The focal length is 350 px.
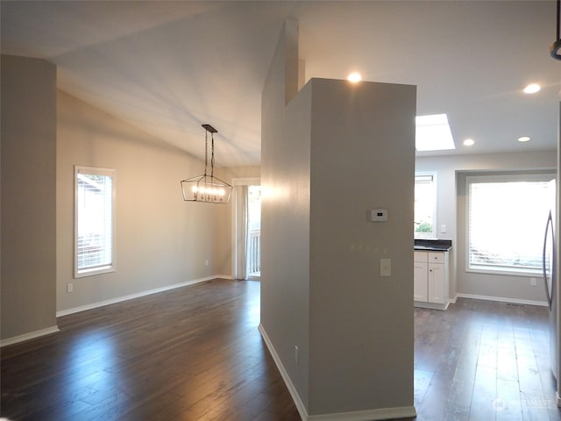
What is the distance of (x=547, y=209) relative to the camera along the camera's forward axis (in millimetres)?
5570

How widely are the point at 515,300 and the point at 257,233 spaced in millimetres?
4994

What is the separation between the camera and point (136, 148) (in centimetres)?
600

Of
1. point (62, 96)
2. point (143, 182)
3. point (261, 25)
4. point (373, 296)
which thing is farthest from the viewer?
point (143, 182)

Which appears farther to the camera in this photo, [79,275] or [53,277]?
[79,275]

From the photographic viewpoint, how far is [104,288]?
550cm

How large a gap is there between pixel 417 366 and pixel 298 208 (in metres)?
1.96

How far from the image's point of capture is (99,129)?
5.41m

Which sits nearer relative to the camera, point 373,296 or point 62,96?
point 373,296

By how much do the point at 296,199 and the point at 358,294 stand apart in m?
0.84

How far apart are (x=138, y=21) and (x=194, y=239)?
476 centimetres

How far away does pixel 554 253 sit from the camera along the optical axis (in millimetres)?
2920

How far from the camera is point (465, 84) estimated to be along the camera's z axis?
3639 millimetres

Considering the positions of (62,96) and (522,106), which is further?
(62,96)

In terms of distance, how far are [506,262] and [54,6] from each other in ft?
22.4

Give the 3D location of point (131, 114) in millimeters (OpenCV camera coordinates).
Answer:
(-2308, -1482, 5453)

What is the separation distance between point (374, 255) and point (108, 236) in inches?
181

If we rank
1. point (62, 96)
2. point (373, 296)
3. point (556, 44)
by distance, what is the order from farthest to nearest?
point (62, 96) → point (373, 296) → point (556, 44)

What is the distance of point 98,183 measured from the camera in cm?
545

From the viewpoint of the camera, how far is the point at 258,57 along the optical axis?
11.8 ft

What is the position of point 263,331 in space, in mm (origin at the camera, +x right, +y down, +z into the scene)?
(-199, 1414, 4113)

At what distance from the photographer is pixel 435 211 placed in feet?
19.3

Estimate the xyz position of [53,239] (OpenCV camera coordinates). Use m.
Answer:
(-2.72, 0.34, 4.22)
